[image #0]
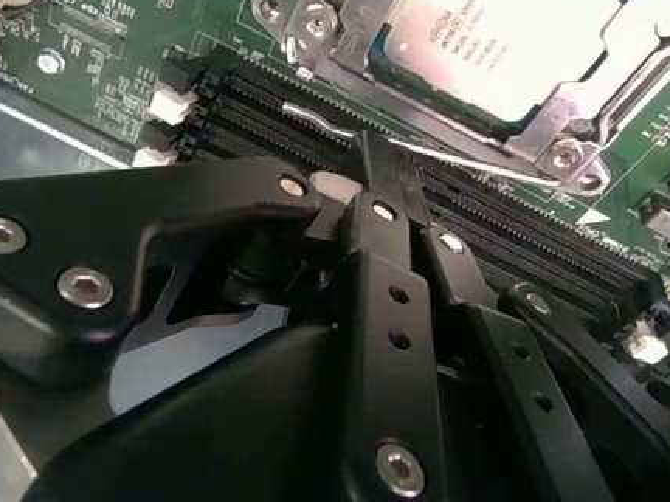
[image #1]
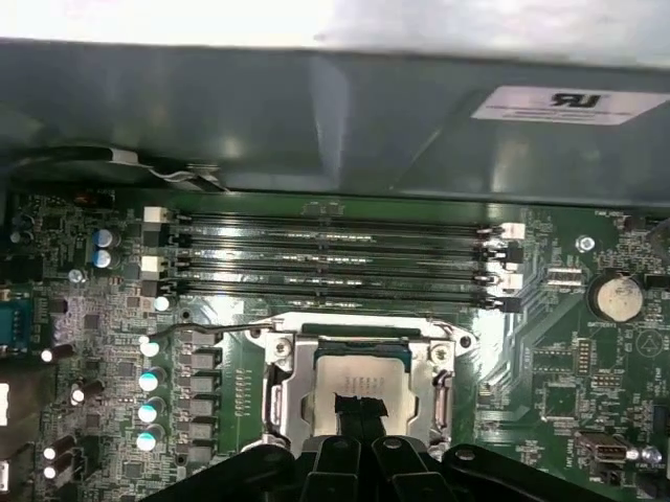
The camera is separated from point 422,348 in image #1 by 7.2 inches.
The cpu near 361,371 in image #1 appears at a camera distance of 7.1 inches.
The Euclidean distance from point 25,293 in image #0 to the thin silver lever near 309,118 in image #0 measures 4.3 inches.
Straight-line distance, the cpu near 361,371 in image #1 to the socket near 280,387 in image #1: 1.4 inches.
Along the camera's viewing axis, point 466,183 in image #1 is 6.2 inches out.
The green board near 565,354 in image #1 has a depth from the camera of 7.5 inches.
